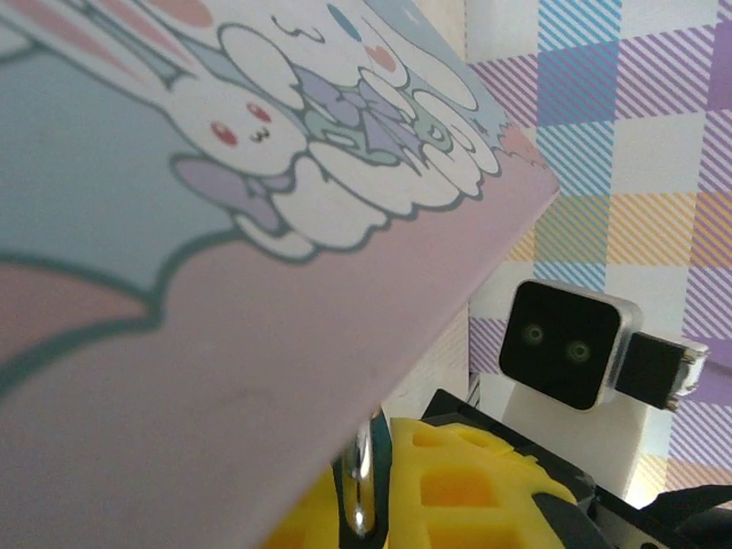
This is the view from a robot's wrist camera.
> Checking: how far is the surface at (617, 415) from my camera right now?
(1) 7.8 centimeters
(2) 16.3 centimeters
(2)
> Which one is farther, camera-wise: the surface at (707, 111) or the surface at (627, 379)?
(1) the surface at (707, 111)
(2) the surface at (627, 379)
(1)
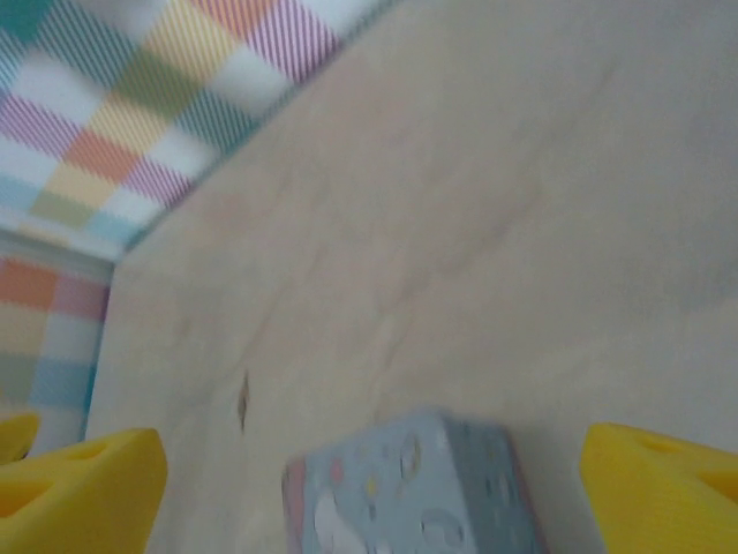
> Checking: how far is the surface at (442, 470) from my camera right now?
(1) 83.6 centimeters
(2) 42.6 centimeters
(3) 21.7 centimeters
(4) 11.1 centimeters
(3)
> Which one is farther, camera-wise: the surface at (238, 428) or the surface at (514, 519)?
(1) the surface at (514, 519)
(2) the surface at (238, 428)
(2)
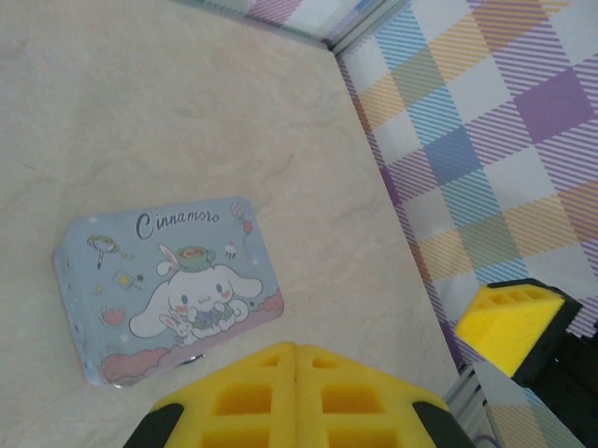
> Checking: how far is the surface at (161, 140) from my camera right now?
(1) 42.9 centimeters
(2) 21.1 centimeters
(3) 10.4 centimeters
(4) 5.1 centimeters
(1)
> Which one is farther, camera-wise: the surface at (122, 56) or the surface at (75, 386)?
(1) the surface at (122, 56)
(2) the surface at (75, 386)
(1)
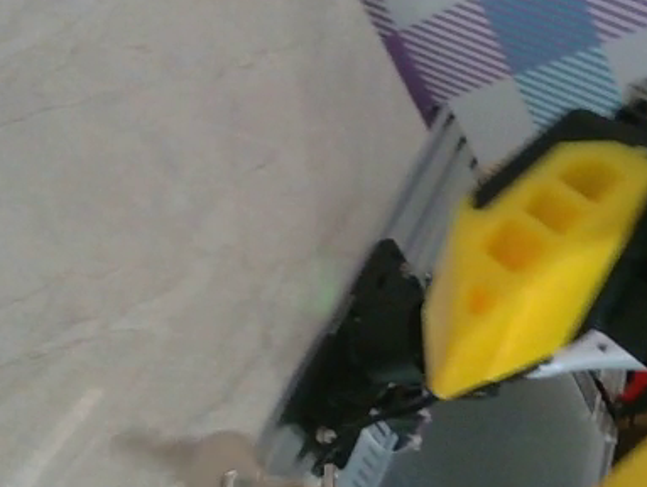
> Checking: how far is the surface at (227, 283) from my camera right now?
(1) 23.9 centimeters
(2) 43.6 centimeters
(2)
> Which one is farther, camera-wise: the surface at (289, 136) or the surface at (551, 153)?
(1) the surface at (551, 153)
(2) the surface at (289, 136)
(2)
